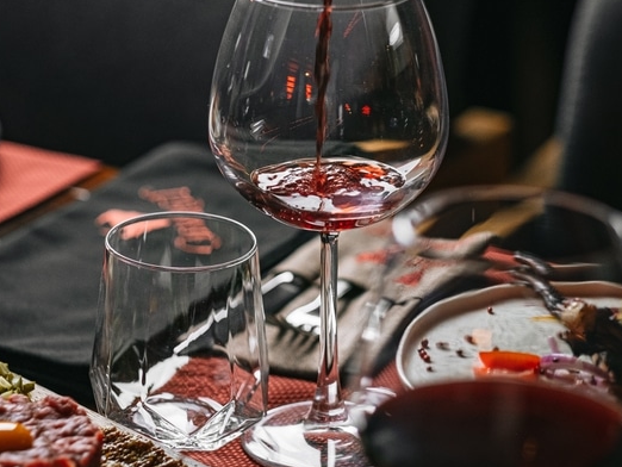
**Question:** Is distance camera to the wine glass at (324, 144) smaller than 37 centimetres?
**Answer:** No.

**Question:** In this photo, does the stemless tumbler glass at (181, 330) lie less than 160 centimetres from the point the shot was taken from?
**Answer:** Yes.

**Question:** distance from the stemless tumbler glass at (181, 330) to the wine glass at (324, 144) (centimeters)?
**Answer:** 10.4

**Question:** How much depth separates the spot at pixel (399, 465) from the spot at pixel (404, 101) (centimeters)?
**Answer:** 19.8

